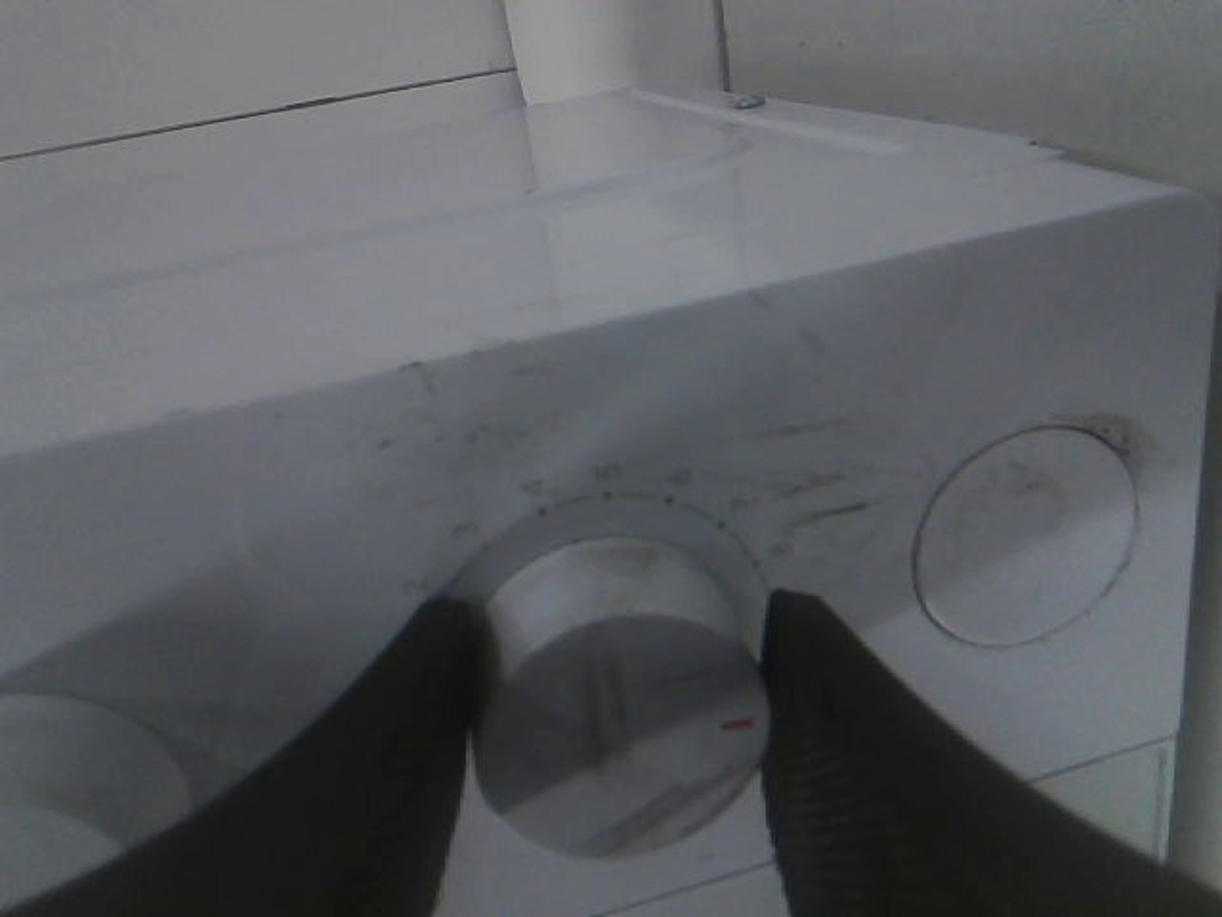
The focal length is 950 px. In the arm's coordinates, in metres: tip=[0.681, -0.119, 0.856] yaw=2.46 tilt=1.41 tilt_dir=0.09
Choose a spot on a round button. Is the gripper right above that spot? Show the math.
Round button: at (1024, 539)
Spot straight below the gripper: (612, 669)
Error right in the picture ≈ -0.006 m (measured in the arm's xy plane; from this camera angle, the point appears right of the landing spot)
Error up in the picture ≈ -0.006 m (measured in the arm's xy plane; from this camera angle, the point appears above the landing spot)
Picture right, in the arm's axes = (cos(yaw), sin(yaw)) = (cos(2.46), sin(2.46)) = (-0.777, 0.630)
Picture up, in the arm's axes = (-sin(yaw), cos(yaw)) = (-0.630, -0.777)
Move = error right × picture right + error up × picture up = -0.006 × (-0.777, 0.630) + (-0.006) × (-0.630, -0.777) = (0.008, 0.001) m
Goal = tip + move = (0.681, -0.119) + (0.008, 0.001) = (0.689, -0.118) m
Length of the move = √(0.008² + 0.001²) = 0.008 m
Lined up (within 0.02 m)? 0.008 < 0.02, so yes
